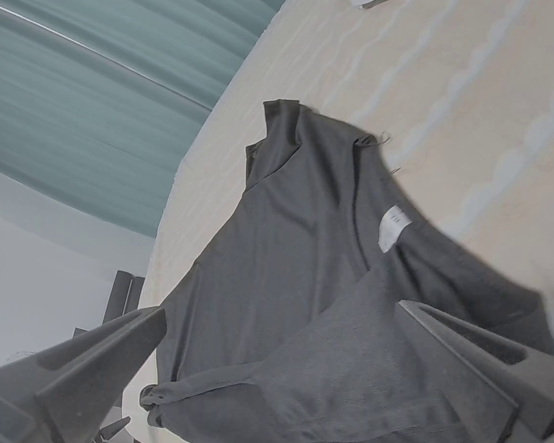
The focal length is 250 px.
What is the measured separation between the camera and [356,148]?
21.5 centimetres

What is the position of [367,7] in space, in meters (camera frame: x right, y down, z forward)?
(0.140, -0.314, 0.280)

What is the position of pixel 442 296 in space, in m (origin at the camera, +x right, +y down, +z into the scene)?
(0.090, 0.043, 0.122)

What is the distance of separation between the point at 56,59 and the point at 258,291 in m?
2.056

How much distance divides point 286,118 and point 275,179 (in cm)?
8.6

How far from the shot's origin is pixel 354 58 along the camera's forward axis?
10.83 inches

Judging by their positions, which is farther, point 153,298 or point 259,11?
point 259,11

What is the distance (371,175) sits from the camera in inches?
7.72

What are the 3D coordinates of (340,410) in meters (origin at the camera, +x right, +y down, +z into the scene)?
(0.043, 0.131, 0.151)

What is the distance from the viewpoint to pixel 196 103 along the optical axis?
1582 mm

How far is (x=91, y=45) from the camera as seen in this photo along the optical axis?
3.717 feet

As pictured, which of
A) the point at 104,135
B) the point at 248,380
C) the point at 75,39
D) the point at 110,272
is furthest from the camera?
the point at 110,272

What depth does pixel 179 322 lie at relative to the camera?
45.6cm

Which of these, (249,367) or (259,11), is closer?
(249,367)

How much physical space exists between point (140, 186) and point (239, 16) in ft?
5.387

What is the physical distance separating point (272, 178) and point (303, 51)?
0.305 metres

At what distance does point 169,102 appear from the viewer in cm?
154.9

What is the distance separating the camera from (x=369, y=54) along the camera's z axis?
249 millimetres

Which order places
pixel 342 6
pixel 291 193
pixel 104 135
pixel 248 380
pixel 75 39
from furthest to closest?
1. pixel 104 135
2. pixel 75 39
3. pixel 342 6
4. pixel 291 193
5. pixel 248 380

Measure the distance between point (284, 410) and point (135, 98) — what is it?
6.301ft

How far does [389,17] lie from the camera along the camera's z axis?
23.4 cm

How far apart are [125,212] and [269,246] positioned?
2.515 metres

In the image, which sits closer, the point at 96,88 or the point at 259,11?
the point at 259,11
